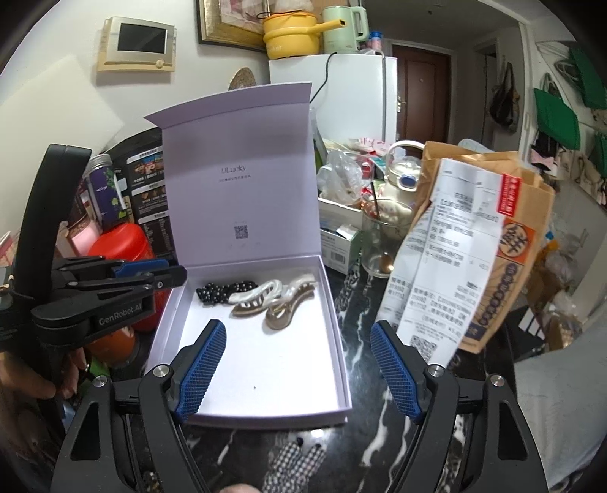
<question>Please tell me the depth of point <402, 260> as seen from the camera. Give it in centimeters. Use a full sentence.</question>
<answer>The range from the camera to point <402, 260> is 23.6 cm.</answer>
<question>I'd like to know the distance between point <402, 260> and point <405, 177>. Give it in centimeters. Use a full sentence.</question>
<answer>In the real scene, point <402, 260> and point <405, 177> are separated by 19.7 cm, point to point.</answer>
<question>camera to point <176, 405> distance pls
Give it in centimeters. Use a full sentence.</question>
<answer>The camera is separated from point <176, 405> by 5.7 cm.</answer>
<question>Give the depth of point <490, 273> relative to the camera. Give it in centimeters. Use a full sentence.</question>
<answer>The z-distance from the camera to point <490, 273> is 18.4 cm.</answer>
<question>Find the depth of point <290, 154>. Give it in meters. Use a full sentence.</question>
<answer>The distance between the lens and point <290, 154> is 0.304 m.</answer>
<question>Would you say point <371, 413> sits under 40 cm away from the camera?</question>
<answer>yes</answer>
